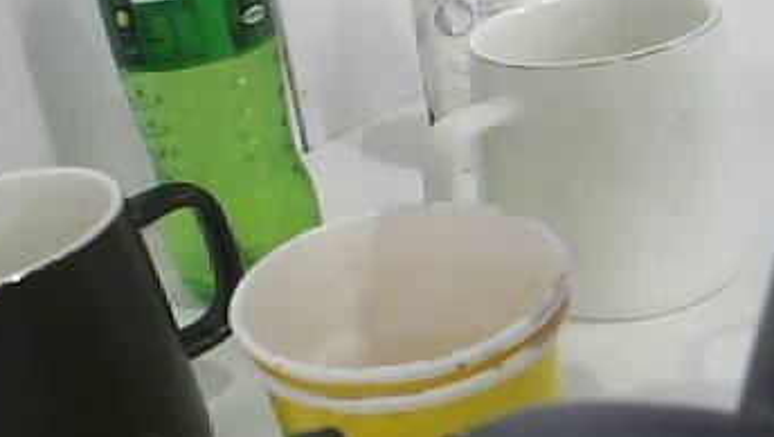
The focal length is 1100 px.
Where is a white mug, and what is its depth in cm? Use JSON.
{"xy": [599, 111], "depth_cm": 33.5}
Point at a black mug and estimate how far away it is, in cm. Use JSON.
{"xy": [10, 352], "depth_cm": 26.1}
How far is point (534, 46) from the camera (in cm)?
39.1
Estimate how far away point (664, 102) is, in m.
0.337
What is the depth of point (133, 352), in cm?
28.2
